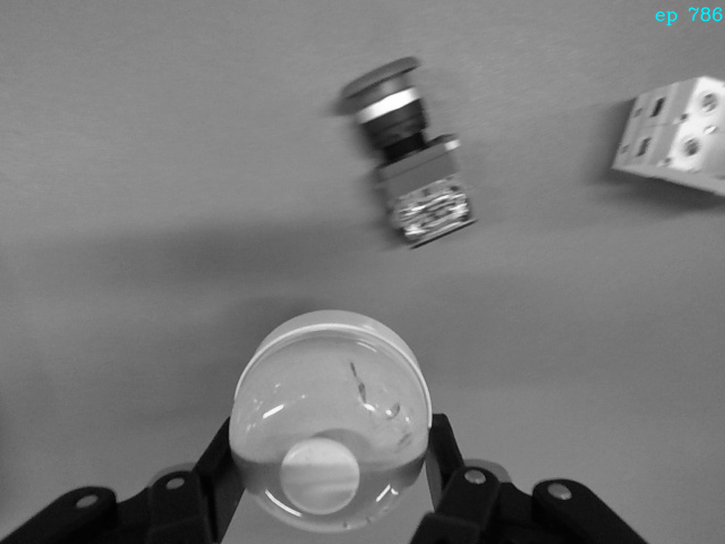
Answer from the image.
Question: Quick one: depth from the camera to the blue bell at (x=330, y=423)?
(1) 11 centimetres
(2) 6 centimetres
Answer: 1

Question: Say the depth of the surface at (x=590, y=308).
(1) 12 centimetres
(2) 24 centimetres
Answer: 2

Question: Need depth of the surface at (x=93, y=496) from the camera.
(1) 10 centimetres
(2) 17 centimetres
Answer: 1

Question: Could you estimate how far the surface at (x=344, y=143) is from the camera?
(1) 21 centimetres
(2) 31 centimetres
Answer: 1

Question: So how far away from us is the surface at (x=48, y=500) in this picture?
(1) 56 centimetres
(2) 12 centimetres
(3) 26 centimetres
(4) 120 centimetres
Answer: 3

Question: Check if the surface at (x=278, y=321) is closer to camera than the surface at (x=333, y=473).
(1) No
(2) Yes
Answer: 1

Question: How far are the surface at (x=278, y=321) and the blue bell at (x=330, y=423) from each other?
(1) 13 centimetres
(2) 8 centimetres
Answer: 1

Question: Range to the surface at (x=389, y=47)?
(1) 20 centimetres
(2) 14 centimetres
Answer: 1

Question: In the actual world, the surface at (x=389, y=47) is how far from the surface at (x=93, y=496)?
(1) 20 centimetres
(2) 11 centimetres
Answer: 1

